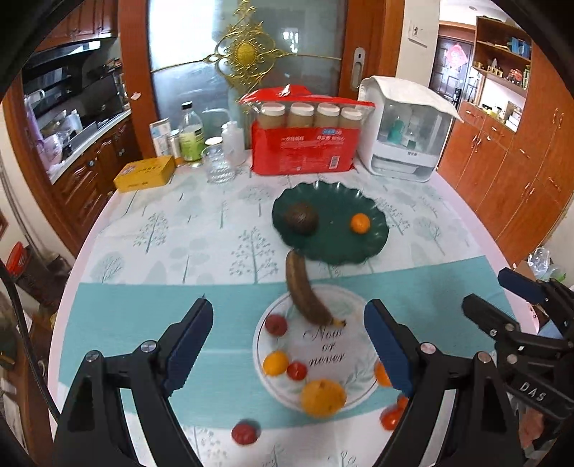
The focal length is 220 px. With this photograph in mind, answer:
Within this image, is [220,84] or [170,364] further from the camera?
[220,84]

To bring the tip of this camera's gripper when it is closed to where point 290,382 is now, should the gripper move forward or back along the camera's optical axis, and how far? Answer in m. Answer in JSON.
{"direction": "forward", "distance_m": 0.125}

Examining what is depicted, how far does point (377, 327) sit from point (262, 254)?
1.037 ft

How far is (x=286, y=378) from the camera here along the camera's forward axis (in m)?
0.259

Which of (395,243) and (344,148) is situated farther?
(344,148)

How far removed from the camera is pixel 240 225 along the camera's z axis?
443 mm

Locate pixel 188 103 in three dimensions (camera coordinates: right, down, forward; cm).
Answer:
(-26.7, -38.4, 47.5)

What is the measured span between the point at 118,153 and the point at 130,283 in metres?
1.725

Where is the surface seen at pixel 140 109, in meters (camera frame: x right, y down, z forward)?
(-0.470, -0.433, 0.497)

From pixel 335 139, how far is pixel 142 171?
0.538m

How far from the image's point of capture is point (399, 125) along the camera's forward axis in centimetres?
49.0

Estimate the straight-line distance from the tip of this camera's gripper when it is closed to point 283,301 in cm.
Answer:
21.5

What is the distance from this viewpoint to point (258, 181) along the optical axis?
1.811ft

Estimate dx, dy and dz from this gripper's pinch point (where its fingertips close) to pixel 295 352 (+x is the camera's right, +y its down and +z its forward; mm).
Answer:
(13, 119, 154)

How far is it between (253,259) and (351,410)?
0.963ft

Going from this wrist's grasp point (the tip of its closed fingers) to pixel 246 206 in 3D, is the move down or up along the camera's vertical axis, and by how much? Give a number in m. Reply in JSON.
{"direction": "up", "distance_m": 0.118}

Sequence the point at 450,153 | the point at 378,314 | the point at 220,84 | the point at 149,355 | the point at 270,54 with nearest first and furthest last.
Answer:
the point at 149,355, the point at 378,314, the point at 270,54, the point at 220,84, the point at 450,153

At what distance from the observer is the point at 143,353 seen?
0.064 meters

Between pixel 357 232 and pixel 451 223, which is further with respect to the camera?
pixel 451 223

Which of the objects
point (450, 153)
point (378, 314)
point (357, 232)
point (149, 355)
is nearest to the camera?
point (149, 355)

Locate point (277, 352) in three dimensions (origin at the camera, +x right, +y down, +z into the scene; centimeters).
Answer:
(-1.1, 14.2, 26.3)

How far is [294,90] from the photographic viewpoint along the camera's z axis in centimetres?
42.4

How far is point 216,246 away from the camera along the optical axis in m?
0.405

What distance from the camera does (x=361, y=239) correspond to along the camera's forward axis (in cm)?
42.1

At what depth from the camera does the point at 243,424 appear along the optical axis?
0.656ft

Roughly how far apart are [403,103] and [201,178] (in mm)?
593

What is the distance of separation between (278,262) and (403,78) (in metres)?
0.737
